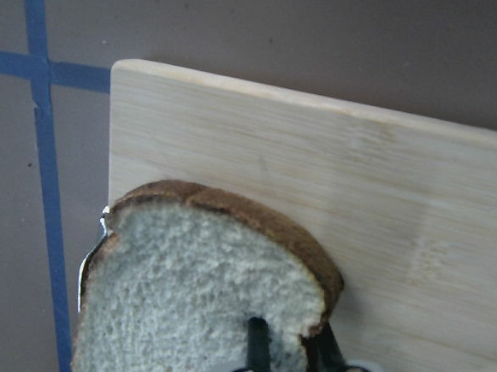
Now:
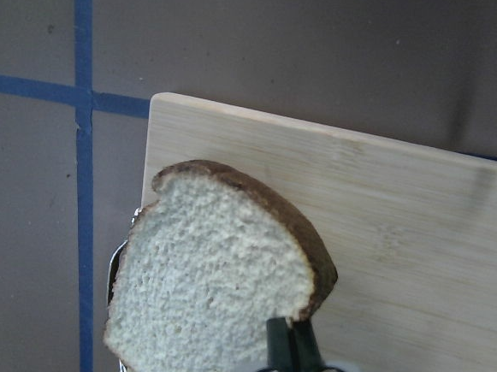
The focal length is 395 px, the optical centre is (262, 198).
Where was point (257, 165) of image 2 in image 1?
[249, 155]
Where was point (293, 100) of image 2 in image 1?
[299, 66]
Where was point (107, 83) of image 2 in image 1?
[64, 49]
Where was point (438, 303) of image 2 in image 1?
[492, 343]
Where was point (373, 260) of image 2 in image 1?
[404, 283]
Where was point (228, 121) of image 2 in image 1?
[210, 96]
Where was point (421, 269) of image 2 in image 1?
[470, 299]
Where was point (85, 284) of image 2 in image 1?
[58, 291]
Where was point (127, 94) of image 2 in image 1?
[89, 63]
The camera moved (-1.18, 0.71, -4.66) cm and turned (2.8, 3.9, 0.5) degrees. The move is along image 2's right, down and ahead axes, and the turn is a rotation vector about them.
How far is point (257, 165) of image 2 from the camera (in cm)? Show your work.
In image 1: (249, 155)
Lens distortion: small
With the camera's turn undone = (249, 155) rotated by (-2.8, -3.9, -0.5) degrees = (222, 175)
Parallax in x = 222 - 257 = -35 px
Pixels from centre = 222 - 262 = -40 px
Depth = (focal length * move right - pixels from centre * move ahead) / parallax = (395 * (-1.18) - (-40) * (-4.66)) / (-35) = (-466.1 - 186.4) / (-35) = -652.5 / (-35) = 18.6 cm
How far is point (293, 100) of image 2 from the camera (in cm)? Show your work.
In image 1: (299, 66)
Lens distortion: small
With the camera's turn undone = (299, 66) rotated by (-2.8, -3.9, -0.5) degrees = (271, 87)
Parallax in x = 271 - 293 = -22 px
Pixels from centre = 271 - 262 = 9 px
Depth = (focal length * move right - pixels from centre * move ahead) / parallax = (395 * (-1.18) - 9 * (-4.66)) / (-22) = (-466.1 - (-41.94)) / (-22) = -424.16 / (-22) = 19.3 cm
